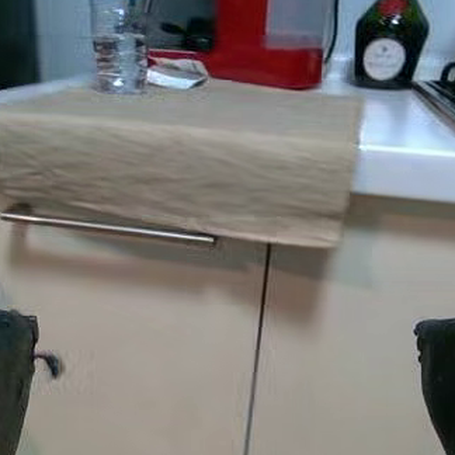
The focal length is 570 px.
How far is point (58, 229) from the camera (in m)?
0.53
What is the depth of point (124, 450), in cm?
62.6
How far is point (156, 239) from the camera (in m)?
0.48
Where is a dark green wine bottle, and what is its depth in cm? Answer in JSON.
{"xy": [393, 28], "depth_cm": 77.8}
